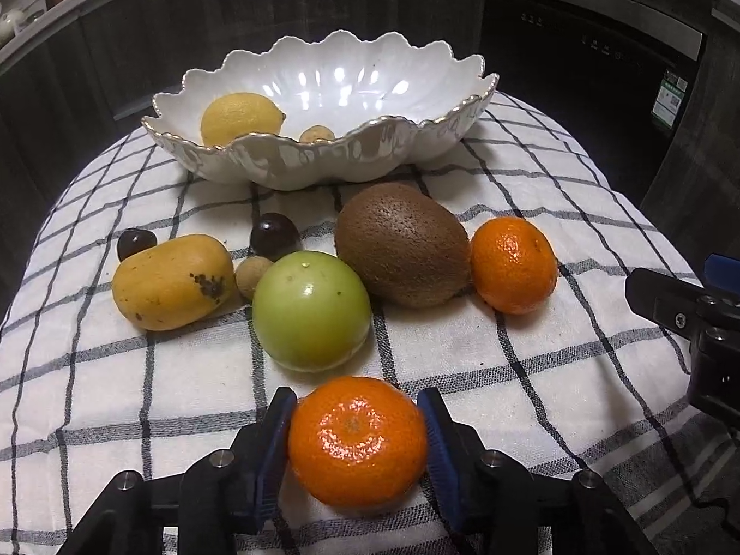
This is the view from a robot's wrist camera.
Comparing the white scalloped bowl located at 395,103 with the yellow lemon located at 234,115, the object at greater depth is the white scalloped bowl.
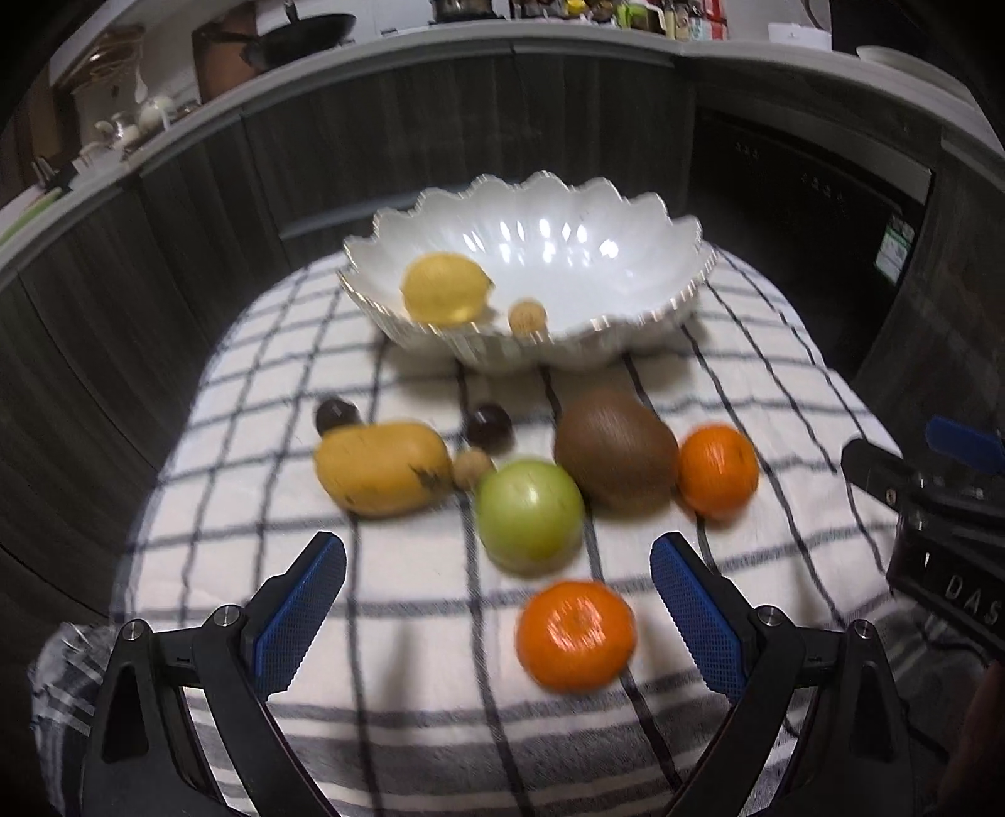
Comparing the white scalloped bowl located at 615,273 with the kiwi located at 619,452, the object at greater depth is the white scalloped bowl.
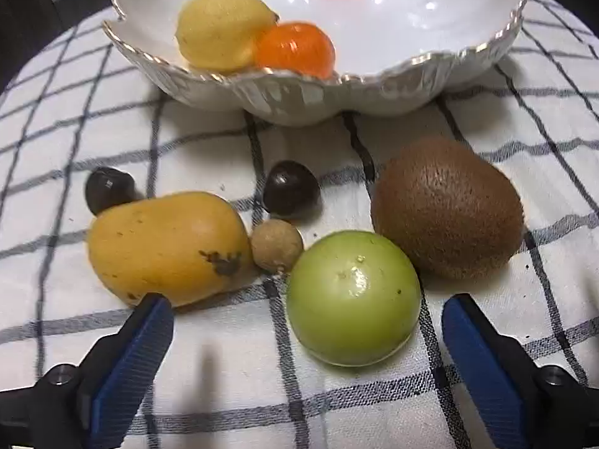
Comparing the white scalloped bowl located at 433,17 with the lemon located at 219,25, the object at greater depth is the white scalloped bowl.
